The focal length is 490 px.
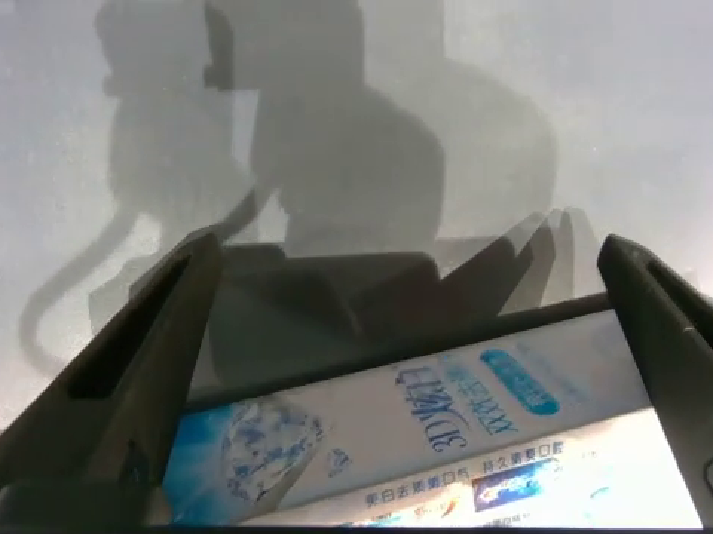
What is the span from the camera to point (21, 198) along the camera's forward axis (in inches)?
5.10

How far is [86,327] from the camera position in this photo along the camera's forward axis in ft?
0.456

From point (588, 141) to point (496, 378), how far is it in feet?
0.253

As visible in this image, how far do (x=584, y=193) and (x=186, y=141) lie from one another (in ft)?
0.385

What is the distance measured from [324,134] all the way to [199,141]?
1.31 inches

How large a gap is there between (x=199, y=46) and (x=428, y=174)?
0.071 meters

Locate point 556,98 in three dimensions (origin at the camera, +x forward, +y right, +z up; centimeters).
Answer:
(14.4, 5.9, 5.0)

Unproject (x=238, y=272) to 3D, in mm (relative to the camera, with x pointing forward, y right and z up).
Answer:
(142, -34, -2)

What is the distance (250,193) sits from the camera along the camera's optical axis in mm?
137

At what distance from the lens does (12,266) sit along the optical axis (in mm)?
134

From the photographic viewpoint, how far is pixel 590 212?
152 mm

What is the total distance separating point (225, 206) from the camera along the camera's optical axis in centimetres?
13.7

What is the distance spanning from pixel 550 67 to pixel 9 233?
0.513ft

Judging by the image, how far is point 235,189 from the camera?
0.446 ft

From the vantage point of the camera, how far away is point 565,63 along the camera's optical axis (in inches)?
5.67

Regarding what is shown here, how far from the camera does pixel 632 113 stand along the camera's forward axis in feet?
0.481

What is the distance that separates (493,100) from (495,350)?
73 millimetres

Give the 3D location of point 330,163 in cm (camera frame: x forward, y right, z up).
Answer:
(13.8, -0.7, 2.9)
